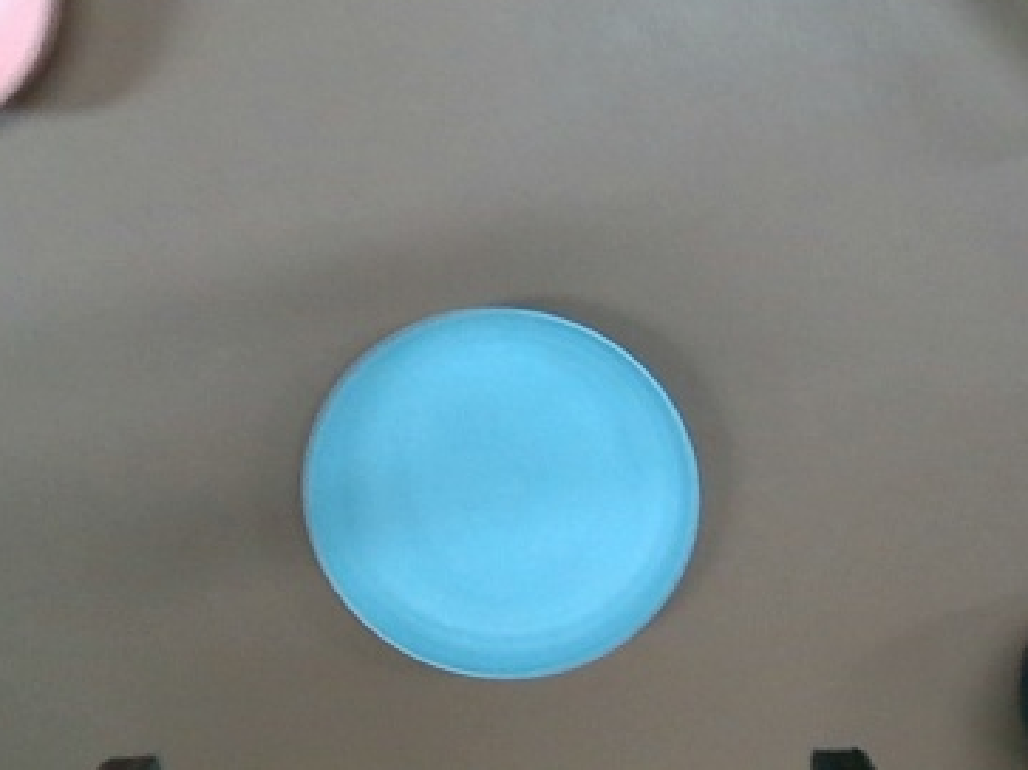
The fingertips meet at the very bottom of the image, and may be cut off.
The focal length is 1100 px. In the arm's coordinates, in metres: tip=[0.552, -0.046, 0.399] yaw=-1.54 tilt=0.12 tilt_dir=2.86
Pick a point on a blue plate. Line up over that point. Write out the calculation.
Blue plate: pixel (505, 493)
Going straight down, the gripper lands at: (564, 305)
Error right in the image ~ -0.033 m
Error up in the image ~ -0.101 m
Image right, in the arm's axes = (cos(yaw), sin(yaw)) = (cos(-1.54), sin(-1.54)) = (0.031, -1.000)
Image up, in the arm's axes = (-sin(yaw), cos(yaw)) = (1.000, 0.031)
Move = error right * image right + error up * image up = -0.033 * (0.031, -1.000) + (-0.101) * (1.000, 0.031) = (-0.102, 0.030) m
New position = tip + move = (0.552, -0.046) + (-0.102, 0.030) = (0.450, -0.016) m
Distance to move = sqrt((-0.102)**2 + 0.030**2) = 0.106 m
Lined up before the move (within 0.02 m)? 0.106 >= 0.02, so no
